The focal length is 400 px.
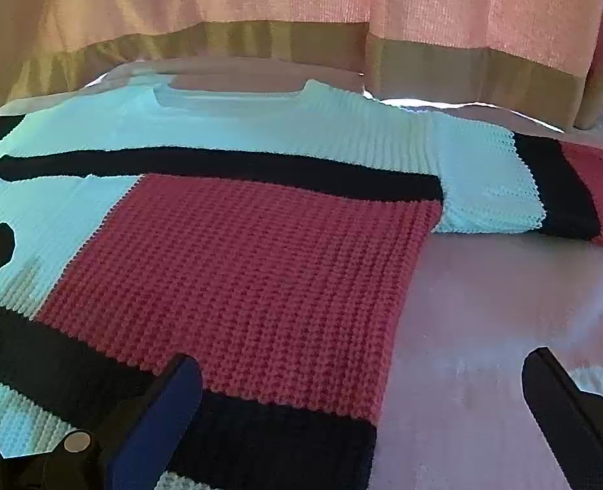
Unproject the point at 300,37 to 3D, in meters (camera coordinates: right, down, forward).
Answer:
(-0.008, -0.264, 0.457)

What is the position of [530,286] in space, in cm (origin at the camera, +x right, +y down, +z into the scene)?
(16.5, 3.1, 25.2)

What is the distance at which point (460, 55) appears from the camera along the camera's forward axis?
1.226ft

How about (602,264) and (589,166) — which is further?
(589,166)

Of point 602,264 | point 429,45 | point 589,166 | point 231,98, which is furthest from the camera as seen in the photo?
point 231,98

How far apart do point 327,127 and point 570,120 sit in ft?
0.957

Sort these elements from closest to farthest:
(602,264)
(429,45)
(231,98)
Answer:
(602,264) < (429,45) < (231,98)

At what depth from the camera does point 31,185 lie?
325mm

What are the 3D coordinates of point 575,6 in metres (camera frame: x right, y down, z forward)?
(0.269, -0.249, 0.278)

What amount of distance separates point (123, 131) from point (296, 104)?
19.9cm

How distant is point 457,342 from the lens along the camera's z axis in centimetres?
23.1

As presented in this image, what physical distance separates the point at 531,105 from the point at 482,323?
30.6 centimetres

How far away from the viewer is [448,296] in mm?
254

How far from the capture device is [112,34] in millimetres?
457

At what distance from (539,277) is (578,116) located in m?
0.266

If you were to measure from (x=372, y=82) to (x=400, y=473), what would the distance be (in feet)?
1.282

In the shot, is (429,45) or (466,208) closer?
(466,208)

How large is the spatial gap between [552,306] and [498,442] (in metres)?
0.112

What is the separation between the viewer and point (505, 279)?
259 mm

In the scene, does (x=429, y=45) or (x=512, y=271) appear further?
(x=429, y=45)

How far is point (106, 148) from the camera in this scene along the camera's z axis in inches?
14.72

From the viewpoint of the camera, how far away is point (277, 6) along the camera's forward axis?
1.392ft

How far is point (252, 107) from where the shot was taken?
0.427 meters
